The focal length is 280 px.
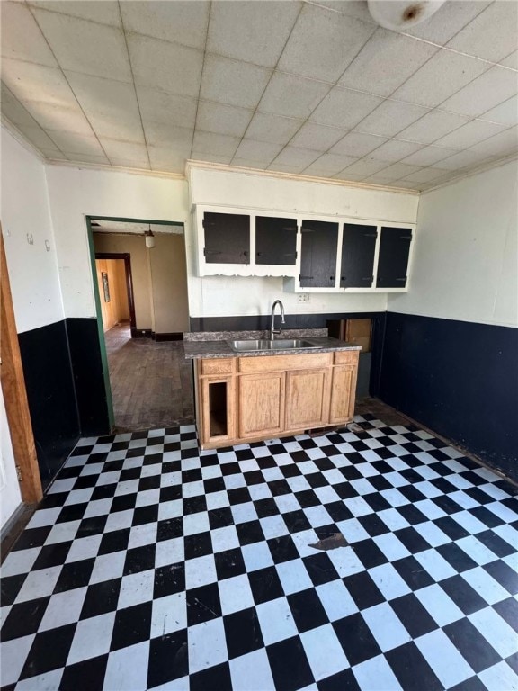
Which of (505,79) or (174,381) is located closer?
(505,79)

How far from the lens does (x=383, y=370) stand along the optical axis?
11.1 ft

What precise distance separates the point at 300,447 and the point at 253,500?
754 millimetres

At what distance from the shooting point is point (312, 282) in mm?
2703

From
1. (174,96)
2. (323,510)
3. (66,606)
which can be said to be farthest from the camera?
(323,510)

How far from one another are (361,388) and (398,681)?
2742 millimetres

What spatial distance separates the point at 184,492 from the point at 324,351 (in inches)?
61.5

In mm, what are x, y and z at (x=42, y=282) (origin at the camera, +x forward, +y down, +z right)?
(2104, -473, -1613)

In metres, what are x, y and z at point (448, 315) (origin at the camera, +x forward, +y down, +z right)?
(2.59, -0.28, 1.74)

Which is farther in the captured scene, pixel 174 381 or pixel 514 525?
pixel 174 381

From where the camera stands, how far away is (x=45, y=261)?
2.17 metres

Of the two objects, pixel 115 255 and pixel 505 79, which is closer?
pixel 505 79

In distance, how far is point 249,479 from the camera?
2.06 metres

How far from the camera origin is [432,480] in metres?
2.09

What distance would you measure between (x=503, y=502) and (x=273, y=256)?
247cm

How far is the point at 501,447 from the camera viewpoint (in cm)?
217

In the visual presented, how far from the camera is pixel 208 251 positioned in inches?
93.4

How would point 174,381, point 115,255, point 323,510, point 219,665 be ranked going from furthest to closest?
point 115,255 > point 174,381 > point 323,510 > point 219,665

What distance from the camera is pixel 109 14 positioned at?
103 cm

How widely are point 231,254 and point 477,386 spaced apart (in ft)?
7.67

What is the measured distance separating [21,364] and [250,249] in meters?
1.84

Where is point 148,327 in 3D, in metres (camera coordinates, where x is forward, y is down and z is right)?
(7.20, -0.45, -2.81)

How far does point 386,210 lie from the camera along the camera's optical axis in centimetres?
283
